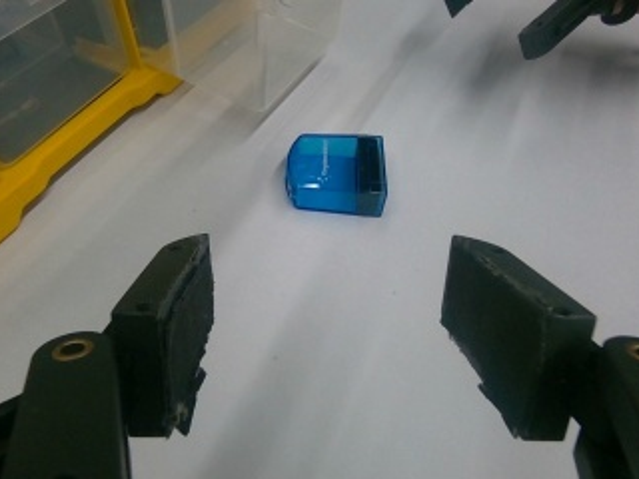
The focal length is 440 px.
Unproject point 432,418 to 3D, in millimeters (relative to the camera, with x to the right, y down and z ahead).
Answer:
(52, 83, 204)

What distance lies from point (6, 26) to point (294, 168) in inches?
6.28

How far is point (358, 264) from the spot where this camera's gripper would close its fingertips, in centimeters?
13.5

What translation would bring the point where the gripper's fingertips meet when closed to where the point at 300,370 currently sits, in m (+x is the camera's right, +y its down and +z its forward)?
(-0.012, 0.056, 0.097)

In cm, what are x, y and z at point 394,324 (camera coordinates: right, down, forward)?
(3.9, 4.4, 22.9)

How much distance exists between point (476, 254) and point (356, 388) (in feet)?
0.442

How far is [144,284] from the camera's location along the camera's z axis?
7.7 centimetres

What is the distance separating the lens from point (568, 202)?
0.288 meters

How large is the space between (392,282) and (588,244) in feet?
0.412

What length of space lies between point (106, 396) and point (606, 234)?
30.1cm

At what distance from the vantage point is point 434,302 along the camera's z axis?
238 mm

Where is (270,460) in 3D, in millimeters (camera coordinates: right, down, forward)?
(-22, 96, 187)

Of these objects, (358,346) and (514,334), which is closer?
(514,334)

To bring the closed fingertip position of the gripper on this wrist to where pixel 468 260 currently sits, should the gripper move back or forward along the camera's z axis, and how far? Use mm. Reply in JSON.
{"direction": "back", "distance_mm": 19}

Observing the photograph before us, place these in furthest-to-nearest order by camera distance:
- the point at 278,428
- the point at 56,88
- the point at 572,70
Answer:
the point at 572,70 > the point at 56,88 > the point at 278,428

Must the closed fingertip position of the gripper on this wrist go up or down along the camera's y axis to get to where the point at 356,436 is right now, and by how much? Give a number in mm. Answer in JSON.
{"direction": "down", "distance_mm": 81}

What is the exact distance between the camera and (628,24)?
0.425m

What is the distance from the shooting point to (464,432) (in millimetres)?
202

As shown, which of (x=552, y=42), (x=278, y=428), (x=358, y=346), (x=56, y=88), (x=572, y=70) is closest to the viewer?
(x=278, y=428)

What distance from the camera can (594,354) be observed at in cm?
7.2

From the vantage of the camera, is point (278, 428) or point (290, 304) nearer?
point (278, 428)

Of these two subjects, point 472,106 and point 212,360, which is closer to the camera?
point 212,360

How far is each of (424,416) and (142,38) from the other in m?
0.281

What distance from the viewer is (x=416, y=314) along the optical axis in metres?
0.233

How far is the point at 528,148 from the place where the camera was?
1.034 ft

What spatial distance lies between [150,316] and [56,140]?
24.1 centimetres

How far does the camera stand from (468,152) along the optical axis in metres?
0.308
